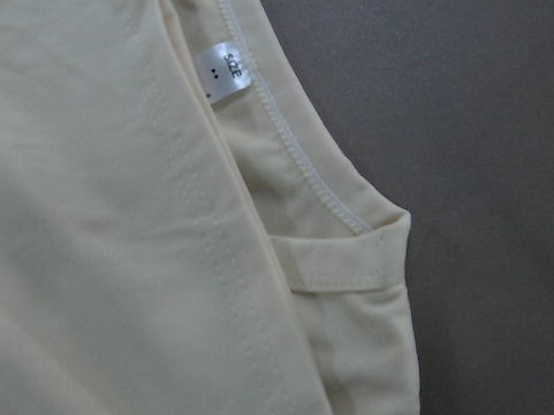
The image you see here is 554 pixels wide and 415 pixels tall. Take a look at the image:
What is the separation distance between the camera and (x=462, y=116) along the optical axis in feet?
0.610

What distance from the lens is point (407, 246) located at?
17.7 centimetres

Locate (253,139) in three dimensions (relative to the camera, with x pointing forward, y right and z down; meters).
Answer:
(0.192, -0.008, -0.024)

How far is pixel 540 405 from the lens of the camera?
0.159 m

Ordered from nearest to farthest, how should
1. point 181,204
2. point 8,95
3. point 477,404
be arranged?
point 477,404
point 181,204
point 8,95

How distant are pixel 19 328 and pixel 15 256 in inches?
0.99

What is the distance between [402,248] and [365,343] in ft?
0.106

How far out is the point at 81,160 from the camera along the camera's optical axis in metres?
0.196

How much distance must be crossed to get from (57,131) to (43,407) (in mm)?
98

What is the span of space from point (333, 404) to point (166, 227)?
81 mm

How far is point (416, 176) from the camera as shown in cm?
18.3

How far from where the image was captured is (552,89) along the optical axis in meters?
0.184

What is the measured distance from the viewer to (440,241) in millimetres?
176

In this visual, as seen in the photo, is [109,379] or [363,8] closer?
[109,379]

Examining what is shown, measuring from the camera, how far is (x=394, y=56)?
19.5 cm

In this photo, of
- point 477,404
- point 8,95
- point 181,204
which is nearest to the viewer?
point 477,404

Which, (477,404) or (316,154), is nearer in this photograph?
(477,404)

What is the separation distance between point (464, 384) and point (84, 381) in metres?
0.122

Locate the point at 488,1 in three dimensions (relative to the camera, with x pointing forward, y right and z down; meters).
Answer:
(0.196, 0.078, -0.076)

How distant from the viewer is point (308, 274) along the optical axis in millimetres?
178

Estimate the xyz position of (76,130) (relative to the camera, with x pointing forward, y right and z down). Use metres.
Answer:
(0.200, -0.074, -0.029)

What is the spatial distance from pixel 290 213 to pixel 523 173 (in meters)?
0.080
